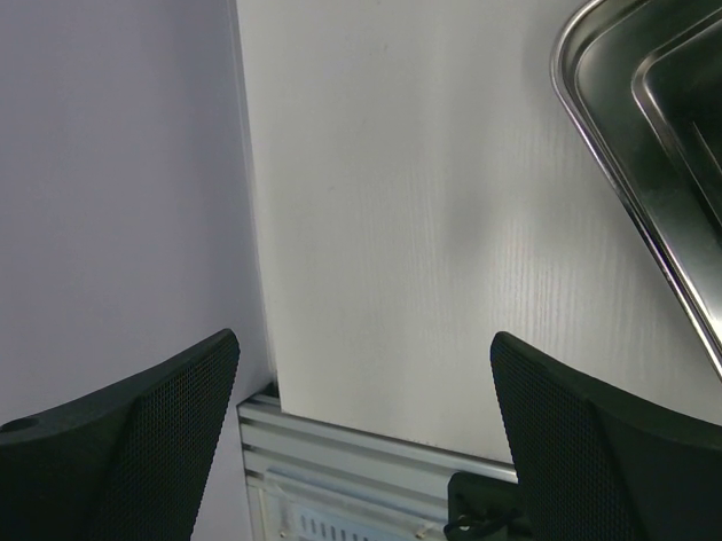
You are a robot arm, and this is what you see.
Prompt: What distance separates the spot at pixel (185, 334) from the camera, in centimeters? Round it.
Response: 38 centimeters

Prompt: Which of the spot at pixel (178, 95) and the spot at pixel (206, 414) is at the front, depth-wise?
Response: The spot at pixel (206, 414)

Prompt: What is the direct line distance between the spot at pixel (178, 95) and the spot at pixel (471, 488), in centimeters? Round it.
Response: 38 centimeters

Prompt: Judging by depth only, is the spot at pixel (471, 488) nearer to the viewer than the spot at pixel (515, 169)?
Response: No

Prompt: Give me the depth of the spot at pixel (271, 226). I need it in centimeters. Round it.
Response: 37 centimeters

